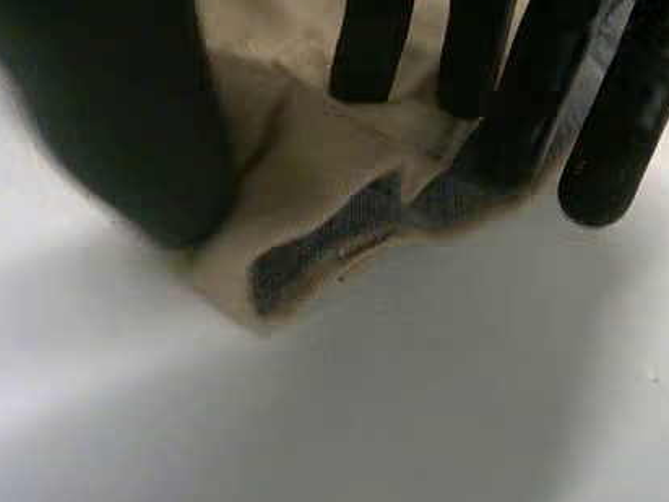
How far into the scene is the spot at <244, 340>, counting from the camera? A rough figure will do. Say it as you would aloud.
=> twenty-nine centimetres
Estimate depth: the spot at <603, 398>. A rough figure will do. Say it as you would aloud.
=> twenty-eight centimetres
Report the depth value at the spot at <648, 403>. A rough figure will do. Say it as you would aloud.
=> twenty-eight centimetres
What's the z-distance of the spot at <179, 304> from the camera? A rough figure will do. Say it as you would aloud.
=> thirty centimetres
How far from the spot at <244, 340> is the spot at <304, 319>? A rough figure will do. Say it as you would aloud.
=> three centimetres
what depth is the spot at <304, 319> at
A rough figure will do. Say it as you would aloud.
=> thirty centimetres
Report the depth value at the spot at <655, 335>. A rough figure will do. Say it as you would aloud.
=> thirty centimetres
The spot at <617, 319>: more than 20 centimetres from the lens or not?
=> yes
